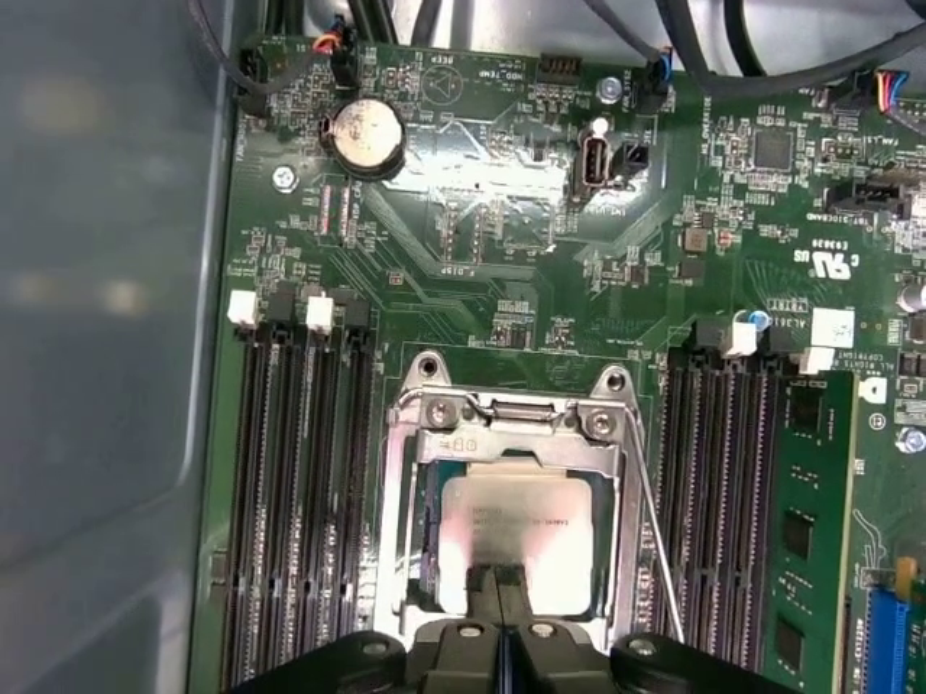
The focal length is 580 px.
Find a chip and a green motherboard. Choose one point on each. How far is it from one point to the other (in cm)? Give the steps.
Chip: at (773, 145), depth ≈ 17.3 cm
Green motherboard: at (468, 256), depth ≈ 17.0 cm
Difference across the image ≈ 9.9 cm
Depth difference = 17.3 − 17.0 = 0.3 cm
Straight-line distance = √(difference across the image² + depth difference²) = √(9.9² + 0.3²) = 9.9 cm
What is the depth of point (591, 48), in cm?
18.5
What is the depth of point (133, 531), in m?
0.14
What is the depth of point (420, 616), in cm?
15.4
